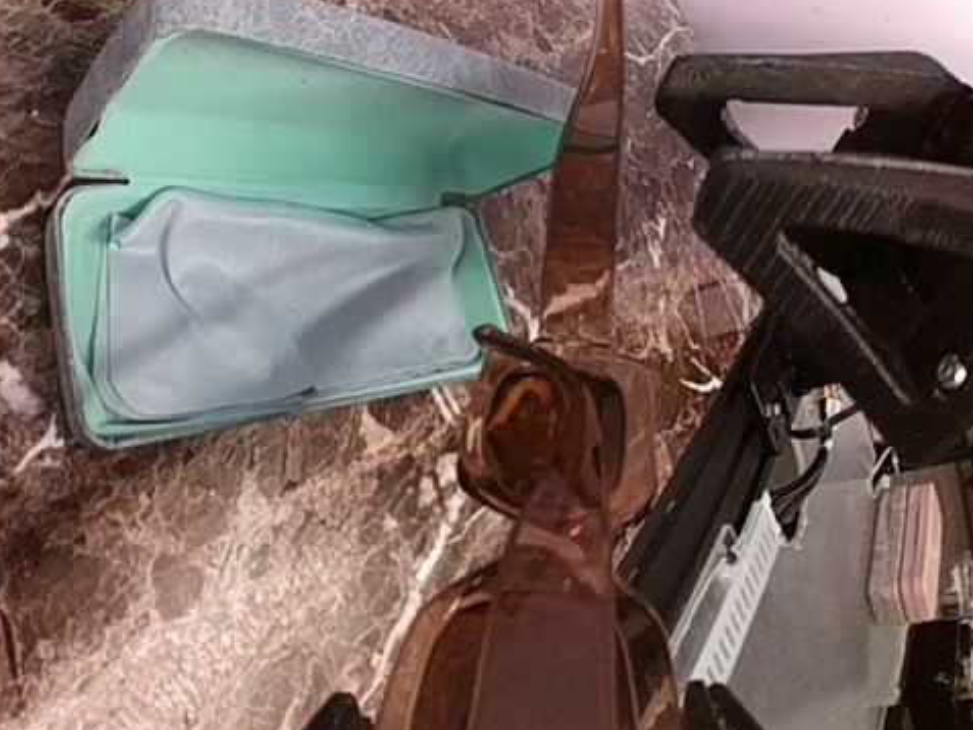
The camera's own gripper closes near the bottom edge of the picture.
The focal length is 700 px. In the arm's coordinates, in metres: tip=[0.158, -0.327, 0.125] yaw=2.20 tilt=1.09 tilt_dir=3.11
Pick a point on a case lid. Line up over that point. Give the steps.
Case lid: pixel (229, 78)
Spot straight below the gripper: (529, 722)
Error right in the image ~ -0.037 m
Error up in the image ~ 0.129 m
Image right, in the arm's axes = (cos(yaw), sin(yaw)) = (cos(2.20), sin(2.20)) = (-0.589, 0.808)
Image up, in the arm's axes = (-sin(yaw), cos(yaw)) = (-0.808, -0.589)
Move = error right * image right + error up * image up = -0.037 * (-0.589, 0.808) + 0.129 * (-0.808, -0.589) = (-0.082, -0.106) m
New position = tip + move = (0.158, -0.327) + (-0.082, -0.106) = (0.076, -0.433) m
Length of the move = sqrt((-0.082)**2 + (-0.106)**2) = 0.134 m
Already lined up (within 0.02 m)? 0.134 >= 0.02, so no
